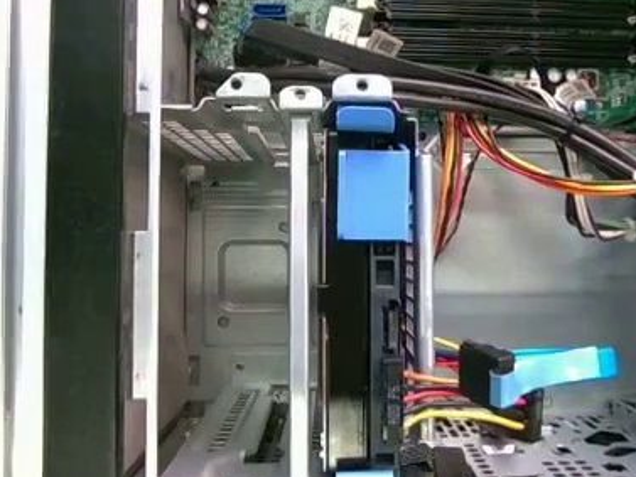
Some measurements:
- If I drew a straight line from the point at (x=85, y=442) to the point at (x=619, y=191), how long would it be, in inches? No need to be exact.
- 8 inches
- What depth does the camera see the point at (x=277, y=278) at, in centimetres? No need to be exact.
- 35 centimetres
